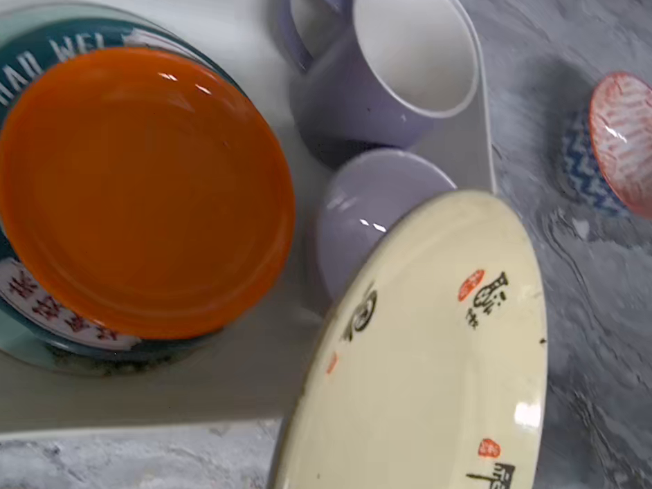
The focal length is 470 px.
closer one? the cream plate at pixel 405,463 / the orange plate at pixel 142,180
Answer: The cream plate
width of the orange plate at pixel 142,180?
Answer: 14.9 cm
